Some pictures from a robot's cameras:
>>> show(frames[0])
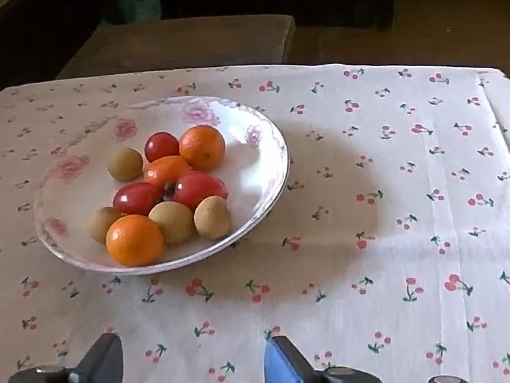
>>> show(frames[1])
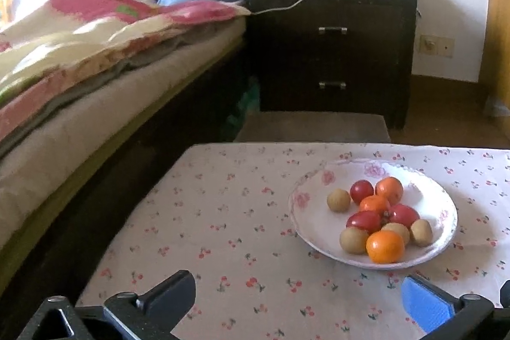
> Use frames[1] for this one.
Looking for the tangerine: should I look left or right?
right
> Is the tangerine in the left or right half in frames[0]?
left
